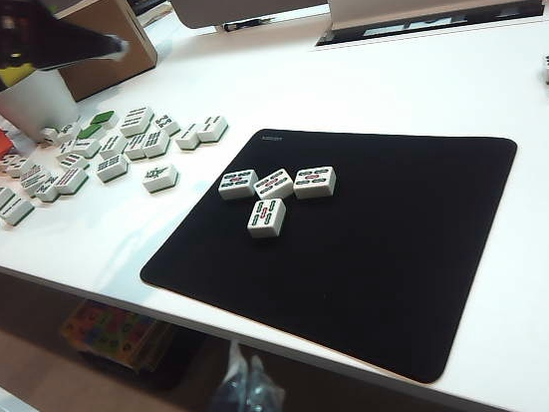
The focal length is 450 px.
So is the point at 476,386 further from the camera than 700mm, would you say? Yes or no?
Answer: no
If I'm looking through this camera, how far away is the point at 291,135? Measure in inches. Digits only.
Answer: 25.8
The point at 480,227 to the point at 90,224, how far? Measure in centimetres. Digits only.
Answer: 54.0
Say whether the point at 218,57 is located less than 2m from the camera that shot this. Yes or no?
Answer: yes
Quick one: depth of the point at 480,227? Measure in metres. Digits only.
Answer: 0.419
